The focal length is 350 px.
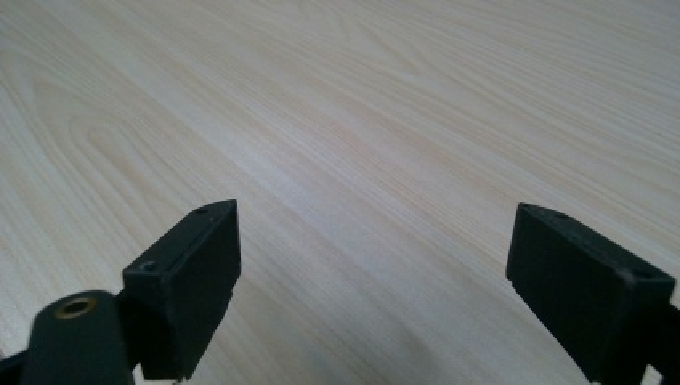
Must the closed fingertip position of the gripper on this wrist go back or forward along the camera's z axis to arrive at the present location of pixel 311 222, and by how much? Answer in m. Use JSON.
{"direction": "forward", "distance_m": 0.044}

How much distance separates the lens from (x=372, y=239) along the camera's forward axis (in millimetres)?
154

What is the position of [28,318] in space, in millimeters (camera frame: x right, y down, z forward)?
(-109, 44, 121)

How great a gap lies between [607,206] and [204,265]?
195mm

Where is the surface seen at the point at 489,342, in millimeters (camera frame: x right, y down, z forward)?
(58, 57, 132)

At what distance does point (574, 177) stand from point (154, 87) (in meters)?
0.239

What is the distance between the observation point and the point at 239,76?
211 mm

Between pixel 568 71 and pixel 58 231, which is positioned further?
pixel 568 71

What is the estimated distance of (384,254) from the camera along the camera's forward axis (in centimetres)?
15.1

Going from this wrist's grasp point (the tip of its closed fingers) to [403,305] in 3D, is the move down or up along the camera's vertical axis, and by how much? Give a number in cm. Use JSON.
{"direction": "down", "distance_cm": 3.8}

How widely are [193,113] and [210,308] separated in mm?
141

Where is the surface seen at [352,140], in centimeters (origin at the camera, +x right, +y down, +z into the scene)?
(0.7, -2.8, 18.8)

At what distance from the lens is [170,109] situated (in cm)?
18.9

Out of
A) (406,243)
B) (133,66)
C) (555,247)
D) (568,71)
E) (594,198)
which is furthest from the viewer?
(568,71)

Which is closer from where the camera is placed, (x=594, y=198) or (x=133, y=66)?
(x=594, y=198)

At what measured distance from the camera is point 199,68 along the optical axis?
213 mm

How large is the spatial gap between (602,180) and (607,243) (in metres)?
0.145

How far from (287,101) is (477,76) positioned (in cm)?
12.9

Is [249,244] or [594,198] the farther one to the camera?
[594,198]

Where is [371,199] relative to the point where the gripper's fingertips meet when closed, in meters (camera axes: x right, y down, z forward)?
(0.006, -0.003, 0.054)

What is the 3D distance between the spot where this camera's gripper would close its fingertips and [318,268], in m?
0.044

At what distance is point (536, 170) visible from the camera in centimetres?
18.7

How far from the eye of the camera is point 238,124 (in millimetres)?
187

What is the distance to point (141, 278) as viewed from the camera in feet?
0.197

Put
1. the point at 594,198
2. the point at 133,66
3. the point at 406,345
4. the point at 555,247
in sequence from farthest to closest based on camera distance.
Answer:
1. the point at 133,66
2. the point at 594,198
3. the point at 406,345
4. the point at 555,247

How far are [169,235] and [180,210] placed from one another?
0.087 m

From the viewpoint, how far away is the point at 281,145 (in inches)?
7.15
